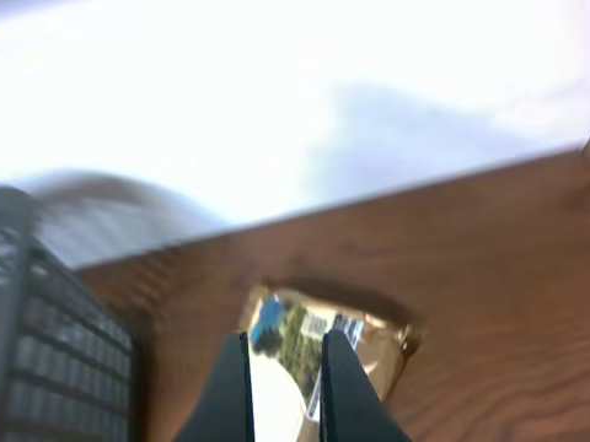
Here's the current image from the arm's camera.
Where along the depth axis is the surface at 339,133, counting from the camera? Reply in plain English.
About 50.4 centimetres.
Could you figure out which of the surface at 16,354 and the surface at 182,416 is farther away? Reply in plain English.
I'd go with the surface at 182,416.
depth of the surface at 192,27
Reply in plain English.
The surface at 192,27 sits about 36.7 centimetres away.
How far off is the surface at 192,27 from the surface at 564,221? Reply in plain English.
The distance is about 53.0 centimetres.
